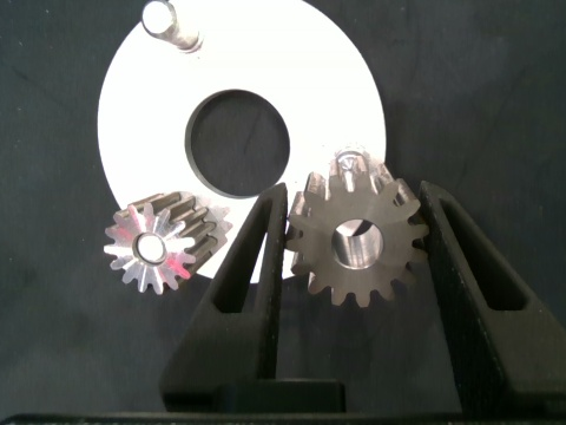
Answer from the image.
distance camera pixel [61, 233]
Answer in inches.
approximately 8.5 in

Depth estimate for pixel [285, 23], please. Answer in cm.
approximately 16.4 cm

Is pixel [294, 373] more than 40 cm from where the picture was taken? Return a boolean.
false

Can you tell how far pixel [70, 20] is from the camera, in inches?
approximately 7.4 in

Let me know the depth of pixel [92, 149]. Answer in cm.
approximately 20.2 cm

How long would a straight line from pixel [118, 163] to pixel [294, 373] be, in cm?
approximately 14.4 cm

